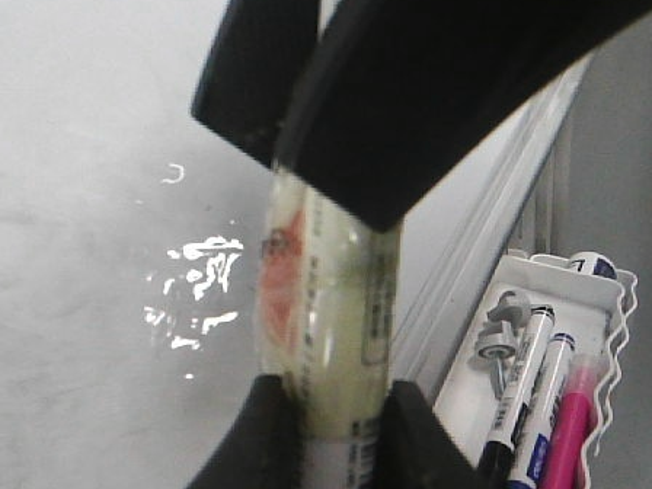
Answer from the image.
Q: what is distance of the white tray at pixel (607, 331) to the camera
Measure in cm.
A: The depth is 46.9 cm.
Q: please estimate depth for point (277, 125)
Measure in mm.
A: 119 mm, roughly.
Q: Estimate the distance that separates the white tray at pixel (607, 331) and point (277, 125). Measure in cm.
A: Close to 40.7 cm.
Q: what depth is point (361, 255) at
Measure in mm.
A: Point (361, 255) sits about 106 mm away.
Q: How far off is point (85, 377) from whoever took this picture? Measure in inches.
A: The depth is 6.5 in.
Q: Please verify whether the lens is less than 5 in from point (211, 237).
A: no
